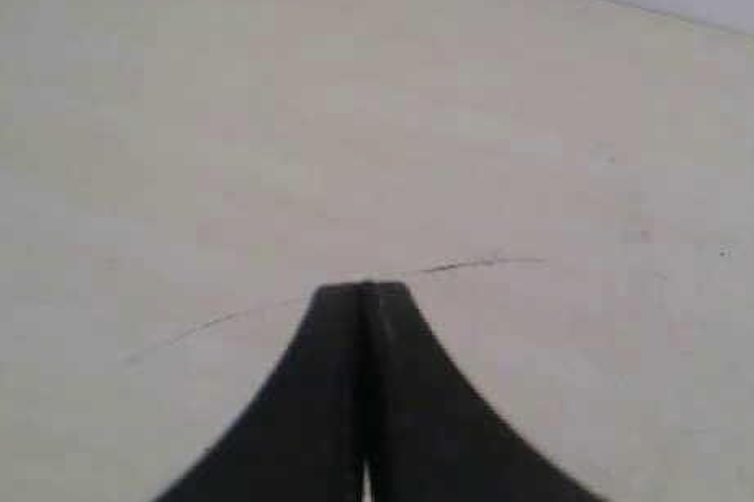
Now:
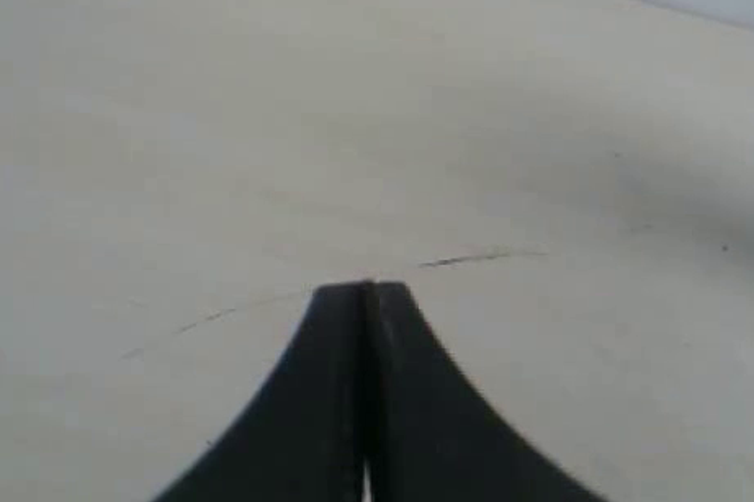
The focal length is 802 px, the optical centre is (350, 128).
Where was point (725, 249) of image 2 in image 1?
[723, 255]
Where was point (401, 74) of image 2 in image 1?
[400, 81]
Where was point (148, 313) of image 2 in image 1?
[148, 319]
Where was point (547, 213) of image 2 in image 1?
[545, 219]
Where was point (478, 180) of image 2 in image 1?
[477, 186]
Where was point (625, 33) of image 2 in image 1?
[623, 40]
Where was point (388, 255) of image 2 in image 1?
[387, 261]
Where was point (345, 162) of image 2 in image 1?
[345, 169]
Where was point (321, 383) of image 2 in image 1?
on the gripper
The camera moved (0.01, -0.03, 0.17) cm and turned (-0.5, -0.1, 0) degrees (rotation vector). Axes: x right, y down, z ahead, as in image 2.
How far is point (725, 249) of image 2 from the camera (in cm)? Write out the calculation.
Same point in image 1: (723, 255)
Lens distortion: small
With the camera's turn undone = (723, 255) rotated by (0.5, 0.1, 0) degrees = (724, 248)
Disparity in x = 724 - 725 = -1 px, too small to triangulate
Depth by eye ~ 41.3 cm
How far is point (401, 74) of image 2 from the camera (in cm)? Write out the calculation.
Same point in image 1: (400, 81)
Lens distortion: small
With the camera's turn undone = (400, 81) rotated by (0.5, 0.1, 0) degrees = (401, 74)
Disparity in x = 401 - 401 = 0 px, too small to triangulate
Depth by eye ~ 49.2 cm
